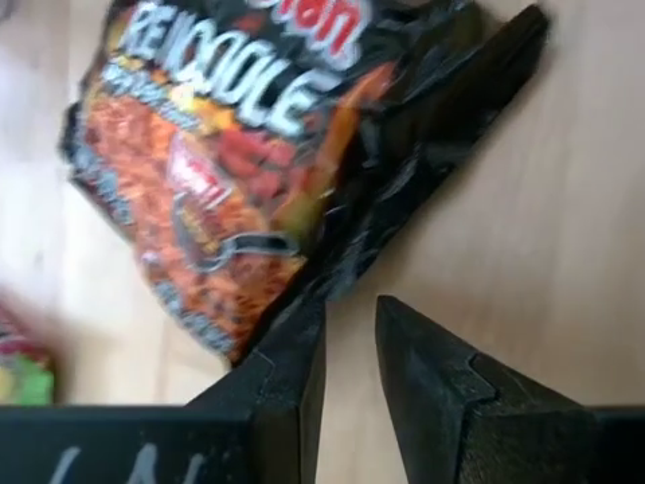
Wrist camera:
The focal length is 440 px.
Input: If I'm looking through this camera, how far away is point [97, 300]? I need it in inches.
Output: It's 8 inches away.
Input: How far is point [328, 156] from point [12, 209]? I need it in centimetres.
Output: 25 centimetres
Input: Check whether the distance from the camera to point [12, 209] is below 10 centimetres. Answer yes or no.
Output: No
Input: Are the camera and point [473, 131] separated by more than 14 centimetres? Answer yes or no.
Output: No
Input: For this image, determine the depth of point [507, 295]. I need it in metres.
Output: 0.11 metres.
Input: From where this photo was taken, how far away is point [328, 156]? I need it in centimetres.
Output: It's about 10 centimetres away.
